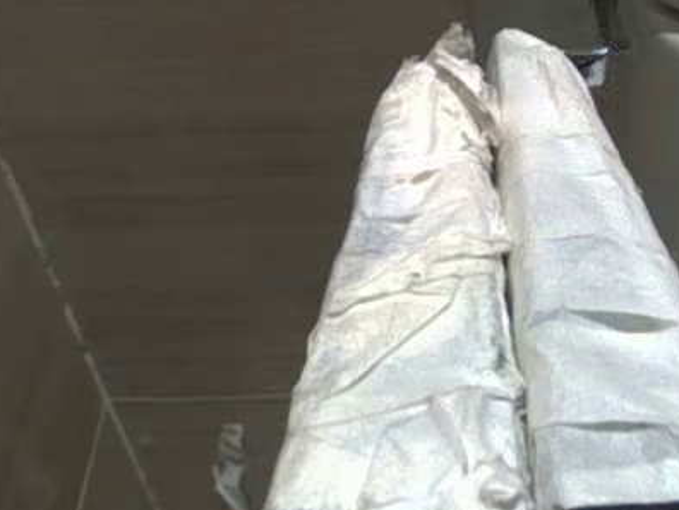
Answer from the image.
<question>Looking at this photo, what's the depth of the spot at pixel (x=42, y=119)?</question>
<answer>55.4cm</answer>
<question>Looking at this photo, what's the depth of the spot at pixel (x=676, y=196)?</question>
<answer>21.7cm</answer>
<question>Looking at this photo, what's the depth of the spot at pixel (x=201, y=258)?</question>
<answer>62.4cm</answer>
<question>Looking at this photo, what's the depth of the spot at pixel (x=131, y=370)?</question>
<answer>70.2cm</answer>
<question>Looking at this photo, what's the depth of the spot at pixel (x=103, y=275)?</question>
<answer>63.8cm</answer>
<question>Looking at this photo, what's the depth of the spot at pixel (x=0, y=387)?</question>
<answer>57.5cm</answer>
